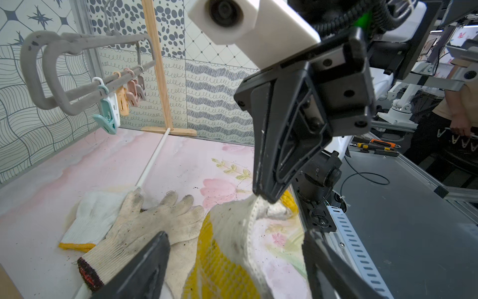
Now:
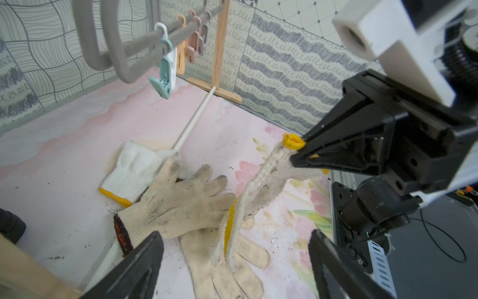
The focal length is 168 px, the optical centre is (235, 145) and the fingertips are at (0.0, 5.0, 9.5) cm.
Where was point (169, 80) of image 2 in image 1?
[113, 118]
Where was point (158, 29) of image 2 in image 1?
[95, 81]
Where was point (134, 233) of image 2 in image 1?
[101, 269]
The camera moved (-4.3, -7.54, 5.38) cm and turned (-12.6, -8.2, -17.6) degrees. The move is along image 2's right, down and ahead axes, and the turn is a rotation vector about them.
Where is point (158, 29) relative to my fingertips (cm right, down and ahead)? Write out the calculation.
In image 1: (95, 81)
Lens distortion: small
With the camera's turn undone = (95, 81) rotated by (12.6, 8.2, 17.6) degrees = (147, 4)
Disparity in y = 4 − 29 = -25 px
Pixels from centre = 4 − 145 = -141 px
Depth = (focal length × move down − pixels from centre × move ahead) ÷ disparity = (168 × (-7.54) − (-141) × 5.38) ÷ (-25) = (-1266.72 − (-758.58)) ÷ (-25) = -508.14 ÷ (-25) = 20.3 cm
Right of the camera ≈ -9.3 cm
Down from the camera ≈ -13.1 cm
From the fingertips = (right, down, depth) − fingertips = (-9.3, -13.1, 20.3) − (0.0, 5.0, 9.5) = (-9.3, -18.1, 10.8) cm
Would closing now pinch that exact spot? no
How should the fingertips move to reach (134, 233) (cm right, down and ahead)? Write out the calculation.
In image 1: (101, 269)
Lens distortion: small
With the camera's turn undone = (101, 269) rotated by (12.6, 8.2, 17.6) degrees = (127, 178)
Disparity in y = 178 − 233 = -55 px
Pixels from centre = 178 − 145 = 33 px
Depth = (focal length × move down − pixels from centre × move ahead) ÷ disparity = (168 × (-7.54) − 33 × 5.38) ÷ (-55) = (-1266.72 − 177.54) ÷ (-55) = -1444.26 ÷ (-55) = 26.3 cm
Right of the camera ≈ -15.9 cm
Down from the camera ≈ 13.0 cm
From the fingertips = (right, down, depth) − fingertips = (-15.9, 13.0, 26.3) − (0.0, 5.0, 9.5) = (-15.9, 8.0, 16.8) cm
Would closing now pinch that exact spot? no
